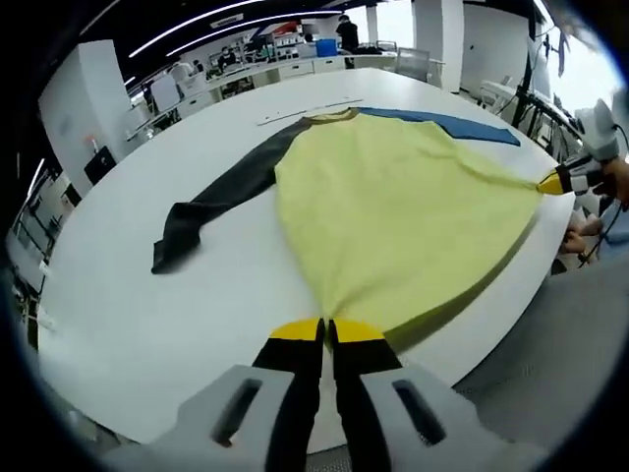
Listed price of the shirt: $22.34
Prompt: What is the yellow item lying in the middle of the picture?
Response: A long-sleeved shirt

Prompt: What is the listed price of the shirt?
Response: The listed price of the shirt is $22.34.

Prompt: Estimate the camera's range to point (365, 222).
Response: about 21.1 centimetres

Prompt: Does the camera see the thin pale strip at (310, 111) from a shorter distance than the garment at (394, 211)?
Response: no

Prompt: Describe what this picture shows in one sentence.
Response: A gripper with yellow tips holds the edge of a yellow shirt with dark and blue sleeves laid out on a white table, while another gripper holds it at the right, in a room like an office or lab.

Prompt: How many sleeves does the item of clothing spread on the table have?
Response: Two

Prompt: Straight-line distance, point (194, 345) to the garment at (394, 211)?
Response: about 25.6 centimetres

